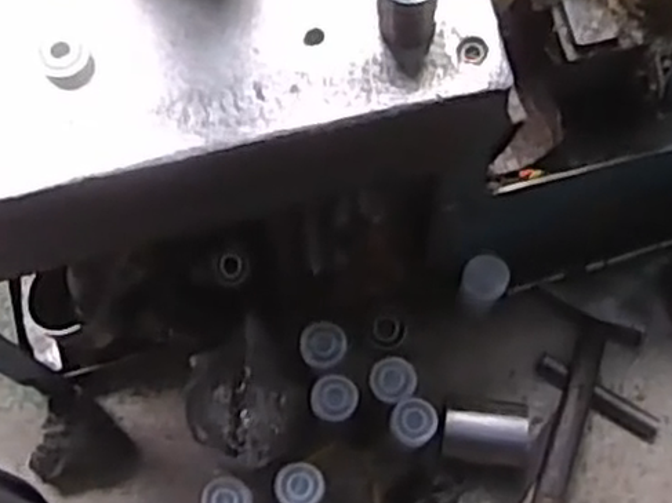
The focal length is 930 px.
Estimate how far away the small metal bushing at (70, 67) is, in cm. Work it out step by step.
Edge pixels: (41, 63), (94, 63)
Real span ≈ 3.4 cm
Apparent span = 94 - 41 = 53 px
Distance from the camera = focal length × real span / apparent span = 930 × 3.4 / 53 = 59.7 cm
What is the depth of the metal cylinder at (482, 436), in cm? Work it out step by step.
Edge pixels: (441, 435), (534, 443)
Real span ≈ 9.4 cm
Apparent span = √((534 - 441)² + (443 - 435)²) = 93 px
Distance from the camera = focal length × real span / apparent span = 930 × 9.4 / 93 = 94.0 cm
